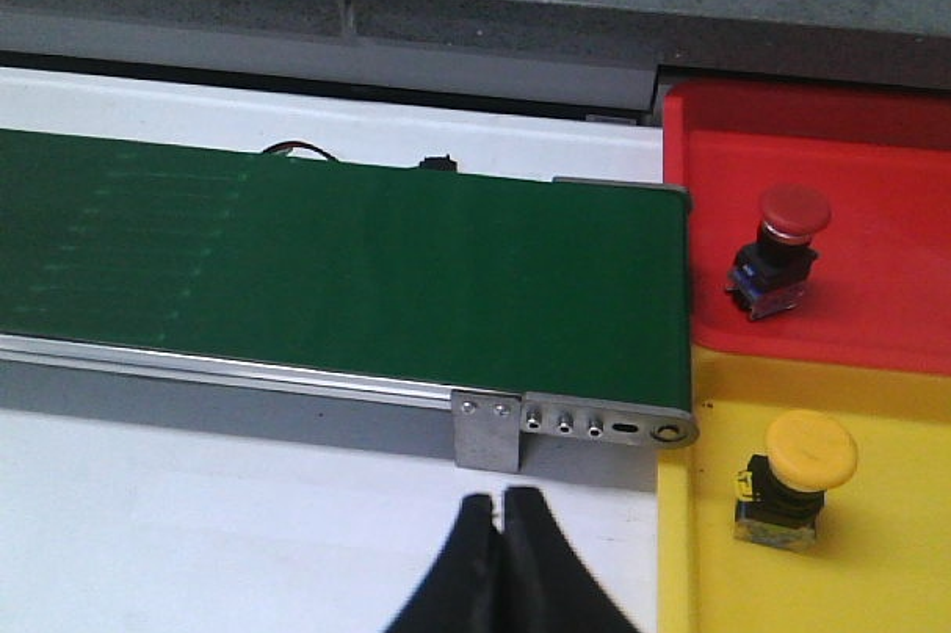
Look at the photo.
If the red button @ (795,210) were pushed a little toward the left edge of the frame, would it get farther from the centre?
[A] no
[B] yes
A

Would taping a card over the right half of the image leave the yellow tray @ (868,632) mostly uncovered?
[A] yes
[B] no
B

Which direction, left or right, would you tug the red tray @ (903,295) to get it farther from the middle of the image?
[A] right
[B] left
A

Which direction, right or left, would a camera pan that heads away from the red tray @ (903,295)?
[A] right
[B] left
B

